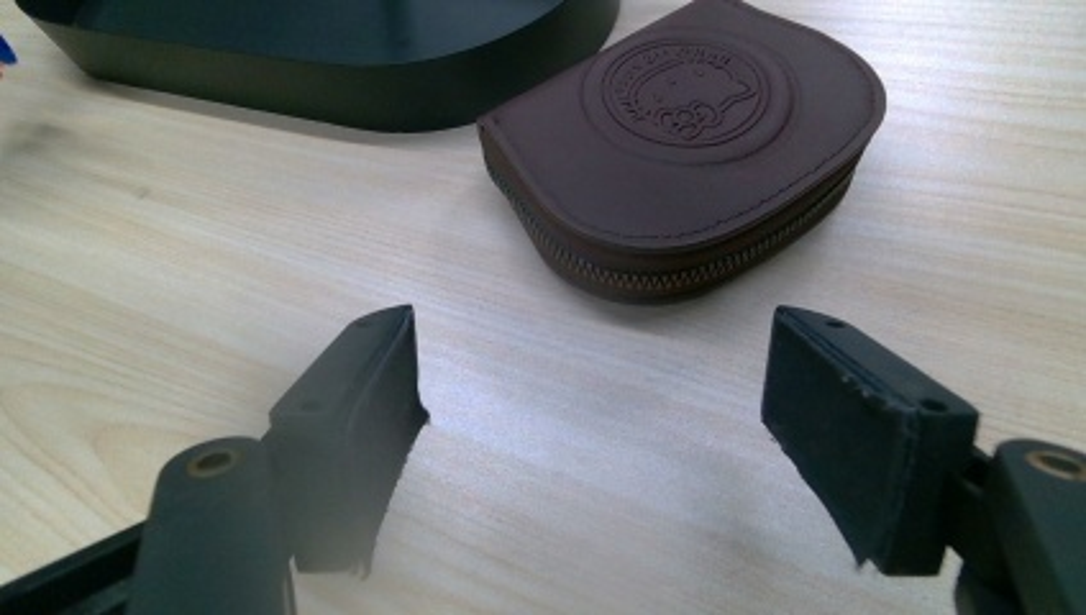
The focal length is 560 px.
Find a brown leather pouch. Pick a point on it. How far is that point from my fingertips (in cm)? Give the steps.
Where the fingertips would meet: pixel (586, 339), depth ≈ 11.2 cm
Brown leather pouch: pixel (672, 157), depth ≈ 14.7 cm
Ahead = object depth − fingertip depth = 14.7 − 11.2 = 3.5 cm
Right of the fingertips ≈ 2.6 cm
Down from the fingertips ≈ -4.6 cm
Straight-line distance = √(ahead² + right² + down²) = √(3.5² + 2.6² + (-4.6)²) = 6.3 cm
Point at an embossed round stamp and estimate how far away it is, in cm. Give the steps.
Position in the image: (685, 96)
Edges: (585, 98), (787, 98)
Apparent size = 787 − 585 = 202 px
True size ≈ 5.7 cm
Distance from the camera = focal length × true size / apparent size = 560 × 5.7 / 202 = 15.8 cm
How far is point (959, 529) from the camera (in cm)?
6.6
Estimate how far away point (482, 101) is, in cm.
19.9
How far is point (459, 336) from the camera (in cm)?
16.0
